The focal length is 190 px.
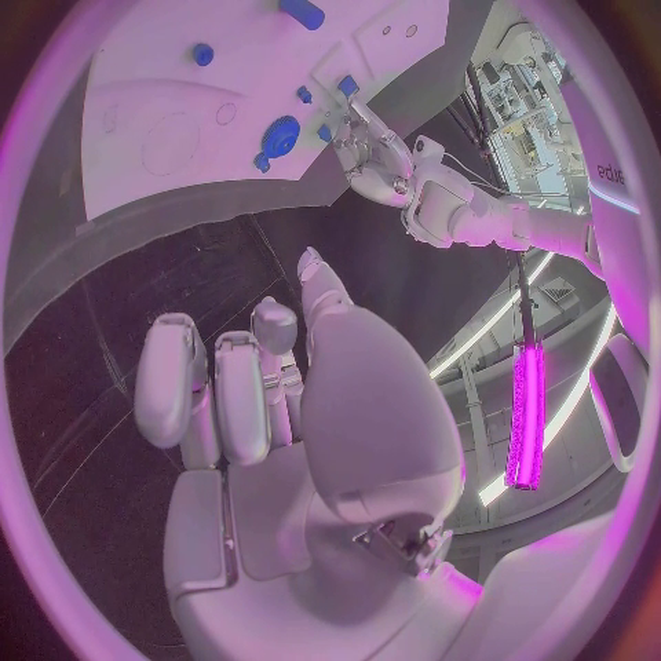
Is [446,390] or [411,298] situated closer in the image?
[411,298]

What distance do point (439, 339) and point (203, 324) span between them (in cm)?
154.6

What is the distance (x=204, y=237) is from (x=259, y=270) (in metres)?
0.347

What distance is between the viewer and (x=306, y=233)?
3.337ft

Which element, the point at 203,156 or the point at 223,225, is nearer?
the point at 203,156

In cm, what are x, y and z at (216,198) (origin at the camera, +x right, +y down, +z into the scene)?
(-19.2, -18.9, 27.0)

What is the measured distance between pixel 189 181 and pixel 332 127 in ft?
0.896

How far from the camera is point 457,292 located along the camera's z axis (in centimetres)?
110.8

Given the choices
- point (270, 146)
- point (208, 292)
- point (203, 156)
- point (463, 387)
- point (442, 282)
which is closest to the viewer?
point (203, 156)

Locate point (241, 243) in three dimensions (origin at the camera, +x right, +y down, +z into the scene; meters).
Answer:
(-0.459, -0.392, 0.938)

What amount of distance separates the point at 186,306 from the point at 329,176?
0.750 metres

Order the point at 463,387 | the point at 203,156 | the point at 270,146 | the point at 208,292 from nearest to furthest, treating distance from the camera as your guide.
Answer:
the point at 203,156
the point at 270,146
the point at 208,292
the point at 463,387

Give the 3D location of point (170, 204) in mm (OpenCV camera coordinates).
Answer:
(-223, -147, 191)

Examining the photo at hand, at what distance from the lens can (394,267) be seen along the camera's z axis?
1075mm

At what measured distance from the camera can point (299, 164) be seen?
13.59 inches

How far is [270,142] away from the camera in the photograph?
0.211 meters

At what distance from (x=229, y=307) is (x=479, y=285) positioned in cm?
166.2

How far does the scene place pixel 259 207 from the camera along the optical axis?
1.341 ft

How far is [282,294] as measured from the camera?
1.144 metres

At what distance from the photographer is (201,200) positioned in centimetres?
24.1

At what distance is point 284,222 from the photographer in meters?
0.991

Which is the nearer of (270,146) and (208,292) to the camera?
(270,146)

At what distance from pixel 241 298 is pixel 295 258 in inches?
14.41
